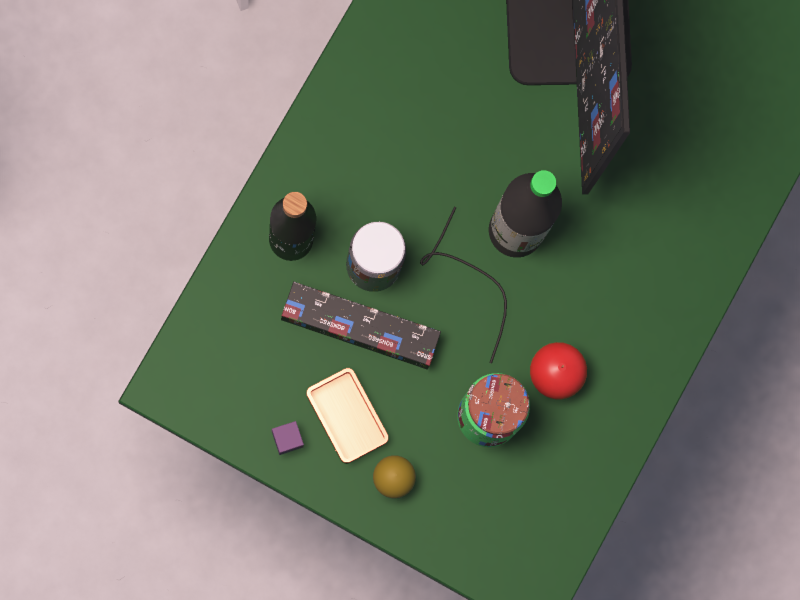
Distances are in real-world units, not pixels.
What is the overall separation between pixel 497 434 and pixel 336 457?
24.0 cm

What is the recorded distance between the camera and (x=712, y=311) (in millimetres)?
3204

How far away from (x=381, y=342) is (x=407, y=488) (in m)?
0.198

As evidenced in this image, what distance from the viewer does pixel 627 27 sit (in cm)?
325.3

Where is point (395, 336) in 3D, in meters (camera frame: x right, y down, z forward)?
(-0.006, 0.049, 3.130)

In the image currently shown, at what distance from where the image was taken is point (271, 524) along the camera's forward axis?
378.1 centimetres

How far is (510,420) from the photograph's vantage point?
3.021 meters

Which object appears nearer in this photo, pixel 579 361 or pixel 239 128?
pixel 579 361

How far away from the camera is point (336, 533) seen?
378.5cm

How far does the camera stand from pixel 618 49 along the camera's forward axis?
110.99 inches

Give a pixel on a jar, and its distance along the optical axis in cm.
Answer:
(493,410), 302.2 cm

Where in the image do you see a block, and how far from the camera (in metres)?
(287, 438), 3.103 metres

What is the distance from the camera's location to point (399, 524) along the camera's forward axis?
3127mm

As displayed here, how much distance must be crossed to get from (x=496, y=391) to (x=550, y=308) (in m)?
0.211

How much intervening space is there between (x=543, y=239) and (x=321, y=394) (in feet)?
1.191

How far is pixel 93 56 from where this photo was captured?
389.2 centimetres

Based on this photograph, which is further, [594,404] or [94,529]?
[94,529]

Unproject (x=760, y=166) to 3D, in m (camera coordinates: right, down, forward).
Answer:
(0.498, -0.184, 3.243)
